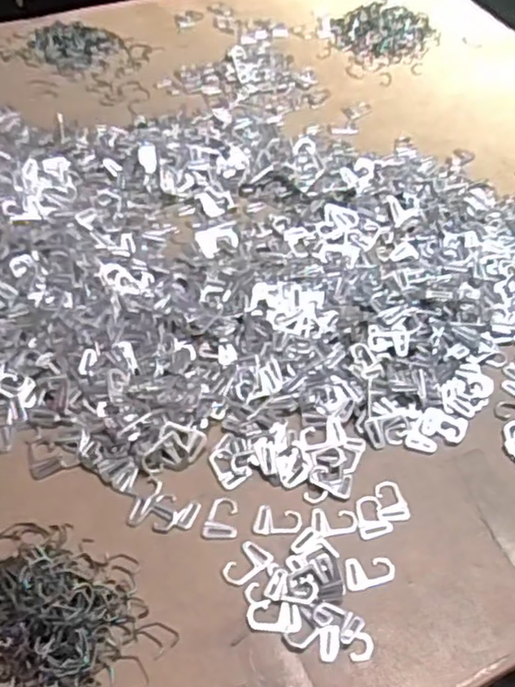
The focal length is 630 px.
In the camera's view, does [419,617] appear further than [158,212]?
No

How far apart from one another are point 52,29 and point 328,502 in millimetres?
956

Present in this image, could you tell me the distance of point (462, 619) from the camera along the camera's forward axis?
0.471 metres

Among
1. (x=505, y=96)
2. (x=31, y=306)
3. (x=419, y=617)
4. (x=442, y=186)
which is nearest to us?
(x=419, y=617)

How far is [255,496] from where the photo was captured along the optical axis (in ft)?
1.879

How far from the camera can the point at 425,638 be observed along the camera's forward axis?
462 mm

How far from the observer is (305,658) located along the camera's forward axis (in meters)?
0.457

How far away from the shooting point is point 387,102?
1056 mm

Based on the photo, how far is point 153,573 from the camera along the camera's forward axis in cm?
52.3

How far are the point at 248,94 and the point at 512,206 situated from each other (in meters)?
0.436

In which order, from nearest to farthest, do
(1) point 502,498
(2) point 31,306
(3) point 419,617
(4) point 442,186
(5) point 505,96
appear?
(3) point 419,617 → (1) point 502,498 → (2) point 31,306 → (4) point 442,186 → (5) point 505,96

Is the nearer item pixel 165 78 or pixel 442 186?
pixel 442 186

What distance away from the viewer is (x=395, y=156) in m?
0.931

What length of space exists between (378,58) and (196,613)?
0.949 meters

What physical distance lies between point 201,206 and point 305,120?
0.243m

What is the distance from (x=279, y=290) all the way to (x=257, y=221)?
15.9 centimetres

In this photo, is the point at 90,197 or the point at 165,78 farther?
the point at 165,78

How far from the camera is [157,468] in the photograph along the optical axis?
1.960ft

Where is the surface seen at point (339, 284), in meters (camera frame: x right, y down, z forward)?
(0.095, -0.055, 0.735)

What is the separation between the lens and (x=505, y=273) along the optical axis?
72.9cm

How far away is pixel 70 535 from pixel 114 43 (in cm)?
87.4

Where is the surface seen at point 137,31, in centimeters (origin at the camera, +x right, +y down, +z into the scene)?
(-17.5, -46.2, 121.8)

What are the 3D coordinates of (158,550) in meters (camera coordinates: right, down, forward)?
(-0.086, 0.181, 0.540)
